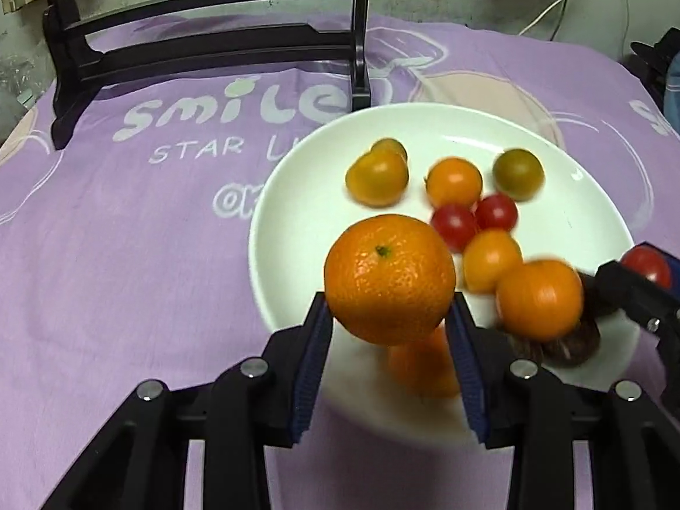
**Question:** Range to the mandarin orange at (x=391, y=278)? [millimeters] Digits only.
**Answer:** 102

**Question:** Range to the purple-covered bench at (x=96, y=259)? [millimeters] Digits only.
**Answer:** 191

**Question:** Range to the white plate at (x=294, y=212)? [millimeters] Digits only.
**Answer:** 222

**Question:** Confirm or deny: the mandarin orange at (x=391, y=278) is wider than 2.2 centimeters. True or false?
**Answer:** True

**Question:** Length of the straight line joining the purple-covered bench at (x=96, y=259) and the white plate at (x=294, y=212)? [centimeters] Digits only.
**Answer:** 15.4

